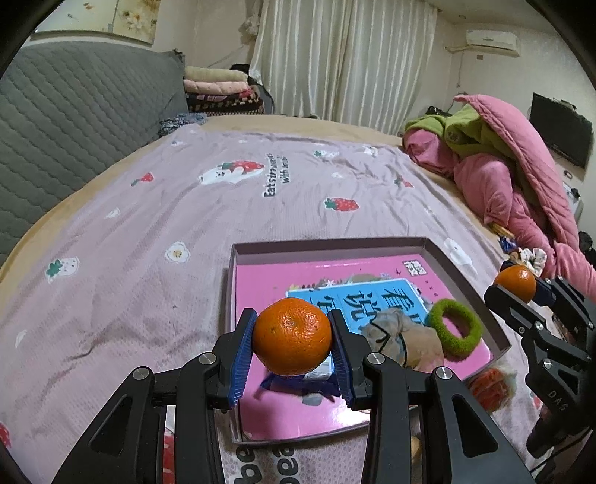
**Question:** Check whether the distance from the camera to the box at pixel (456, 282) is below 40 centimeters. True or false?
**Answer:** True.

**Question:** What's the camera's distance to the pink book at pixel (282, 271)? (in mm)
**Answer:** 288 millimeters.

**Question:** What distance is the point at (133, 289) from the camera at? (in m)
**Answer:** 0.225 meters.

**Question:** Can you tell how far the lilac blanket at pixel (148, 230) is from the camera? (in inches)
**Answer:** 12.0 inches.

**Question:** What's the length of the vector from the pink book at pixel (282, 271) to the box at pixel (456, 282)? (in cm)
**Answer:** 24.8 centimeters.

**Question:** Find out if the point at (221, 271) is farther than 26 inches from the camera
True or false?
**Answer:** False.

